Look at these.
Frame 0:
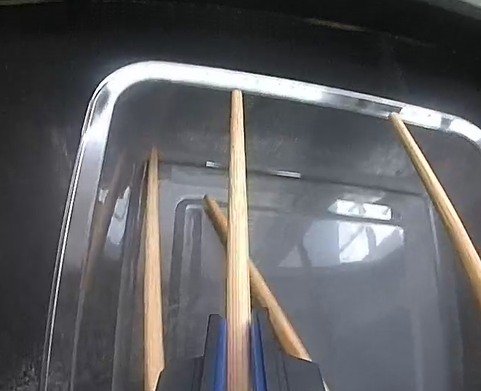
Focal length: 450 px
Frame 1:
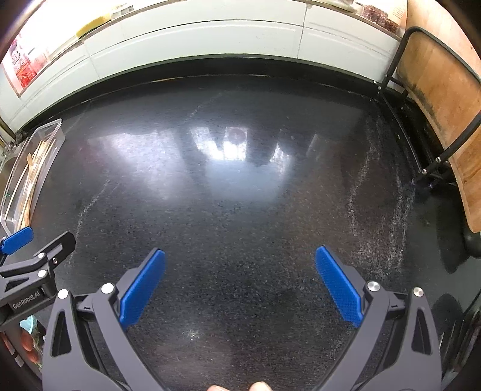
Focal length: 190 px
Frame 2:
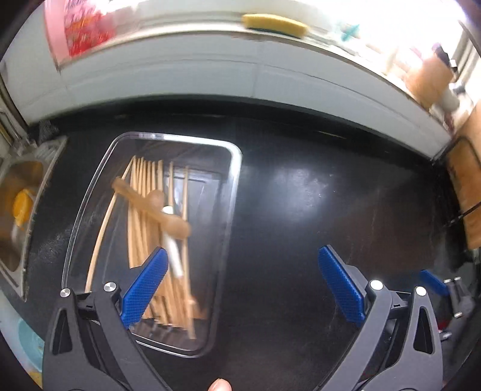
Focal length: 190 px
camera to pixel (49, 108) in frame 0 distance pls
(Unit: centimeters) 20.6 centimetres
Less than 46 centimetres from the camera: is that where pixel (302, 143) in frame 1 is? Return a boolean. true
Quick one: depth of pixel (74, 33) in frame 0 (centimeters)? 23.2 centimetres
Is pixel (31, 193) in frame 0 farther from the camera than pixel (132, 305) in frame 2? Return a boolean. true
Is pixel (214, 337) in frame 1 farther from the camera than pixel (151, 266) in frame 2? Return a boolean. true
